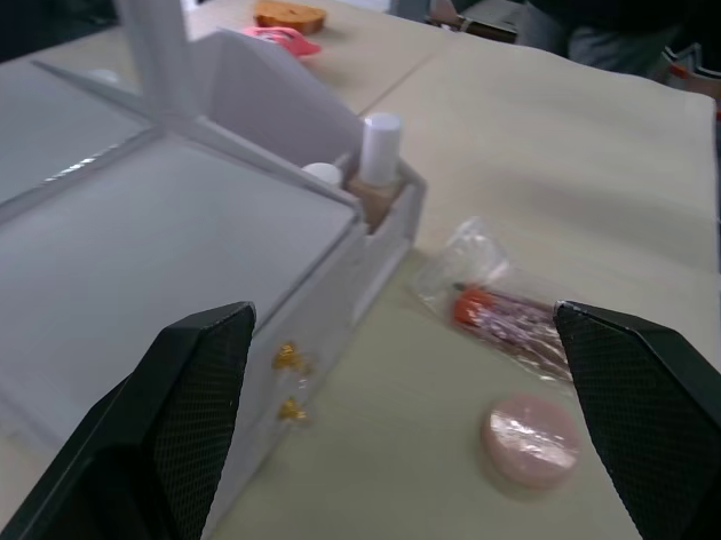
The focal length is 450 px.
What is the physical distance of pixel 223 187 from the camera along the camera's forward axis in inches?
8.69

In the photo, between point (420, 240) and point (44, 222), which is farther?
point (420, 240)

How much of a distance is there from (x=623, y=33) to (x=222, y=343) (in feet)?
3.385

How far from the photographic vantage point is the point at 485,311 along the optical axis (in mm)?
323

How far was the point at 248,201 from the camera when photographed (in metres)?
0.215

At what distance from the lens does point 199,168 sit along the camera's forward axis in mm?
229

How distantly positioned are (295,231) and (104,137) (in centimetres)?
11.8

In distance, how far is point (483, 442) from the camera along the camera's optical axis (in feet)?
0.867

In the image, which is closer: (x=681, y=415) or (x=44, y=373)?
(x=681, y=415)

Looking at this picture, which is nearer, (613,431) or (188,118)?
(613,431)

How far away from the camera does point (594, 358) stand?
8.5cm

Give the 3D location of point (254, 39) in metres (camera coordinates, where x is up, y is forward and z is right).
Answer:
(0.160, 0.310, -0.073)

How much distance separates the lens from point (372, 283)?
322mm

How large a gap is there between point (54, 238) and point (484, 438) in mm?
246

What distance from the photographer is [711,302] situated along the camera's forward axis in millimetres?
353

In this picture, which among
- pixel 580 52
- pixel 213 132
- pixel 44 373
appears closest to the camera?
pixel 44 373

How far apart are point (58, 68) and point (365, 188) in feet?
0.610

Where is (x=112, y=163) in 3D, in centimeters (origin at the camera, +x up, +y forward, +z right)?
(5.4, 22.8, -12.6)

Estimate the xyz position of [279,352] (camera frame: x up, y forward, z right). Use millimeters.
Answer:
(-35, 191, -34)

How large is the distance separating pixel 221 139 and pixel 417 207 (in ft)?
0.525

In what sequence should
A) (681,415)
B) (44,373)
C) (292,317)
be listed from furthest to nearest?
(292,317) > (44,373) > (681,415)

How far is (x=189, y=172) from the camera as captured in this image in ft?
0.743

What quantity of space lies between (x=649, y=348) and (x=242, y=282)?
0.146 meters
